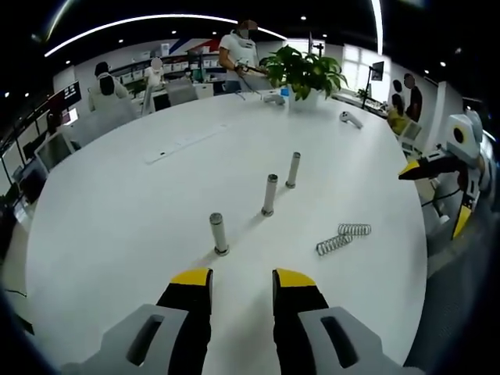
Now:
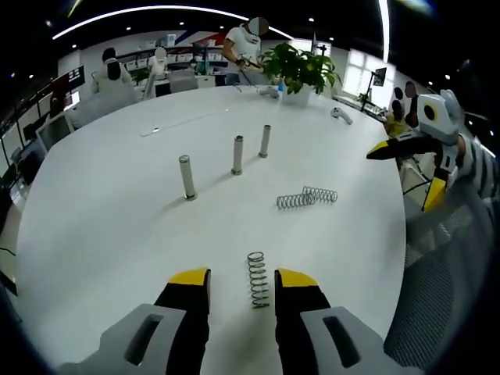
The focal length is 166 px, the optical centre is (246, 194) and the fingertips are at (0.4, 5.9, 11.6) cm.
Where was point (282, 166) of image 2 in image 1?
[312, 197]
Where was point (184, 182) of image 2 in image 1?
[216, 240]
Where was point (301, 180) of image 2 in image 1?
[333, 210]
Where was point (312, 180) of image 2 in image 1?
[344, 211]
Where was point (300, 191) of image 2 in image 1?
[336, 231]
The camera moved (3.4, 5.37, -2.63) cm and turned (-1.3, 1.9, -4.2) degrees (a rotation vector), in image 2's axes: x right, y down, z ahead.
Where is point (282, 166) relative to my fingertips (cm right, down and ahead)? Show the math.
Same point in image 1: (312, 197)
Lens distortion: small
Without the rotation = (312, 197) rotated by (1.3, -1.9, 4.2) degrees = (305, 198)
Disparity in y = 198 − 166 = 32 px
Pixels from centre = 198 − 194 = 4 px
Depth = (focal length × move down − pixels from centre × move ahead) / disparity = (166 × 5.37 − 4 × (-2.63)) / 32 = (891.42 − (-10.52)) / 32 = 901.94 / 32 = 28.2 cm
Right of the camera ≈ 6.3 cm
Down from the camera ≈ -4.8 cm
Offset = (right, down, depth) − fingertips = (6.3, -4.8, 28.2) − (0.4, 5.9, 11.6) = (5.9, -10.7, 16.6) cm
Is that point where the fingertips would close? no
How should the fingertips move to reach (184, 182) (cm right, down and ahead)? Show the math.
Same point in image 1: (216, 240)
Lens distortion: small
Without the rotation = (216, 240) rotated by (1.3, -1.9, 4.2) degrees = (207, 234)
Disparity in y = 234 − 182 = 52 px
Pixels from centre = 234 − 194 = 40 px
Depth = (focal length × move down − pixels from centre × move ahead) / disparity = (166 × 5.37 − 40 × (-2.63)) / 52 = (891.42 − (-105.2)) / 52 = 996.62 / 52 = 19.2 cm
Right of the camera ≈ -7.5 cm
Down from the camera ≈ -1.5 cm
Offset = (right, down, depth) − fingertips = (-7.5, -1.5, 19.2) − (0.4, 5.9, 11.6) = (-7.9, -7.4, 7.6) cm
Is that point where the fingertips would close? no
